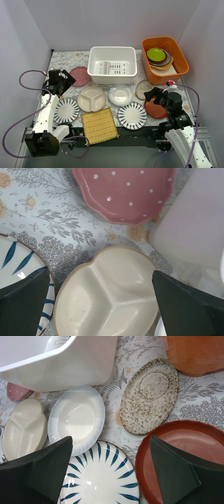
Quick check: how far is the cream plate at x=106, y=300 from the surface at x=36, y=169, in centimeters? about 23.2 cm
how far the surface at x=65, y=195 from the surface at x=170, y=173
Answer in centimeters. about 19.9 cm
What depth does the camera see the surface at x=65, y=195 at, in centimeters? about 27.0 cm
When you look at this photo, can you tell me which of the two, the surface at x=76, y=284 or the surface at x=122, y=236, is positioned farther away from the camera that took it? the surface at x=122, y=236
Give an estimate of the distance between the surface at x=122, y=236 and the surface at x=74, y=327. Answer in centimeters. about 18.1 cm
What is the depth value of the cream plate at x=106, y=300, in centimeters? about 30.6 cm
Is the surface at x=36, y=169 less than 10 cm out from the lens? no
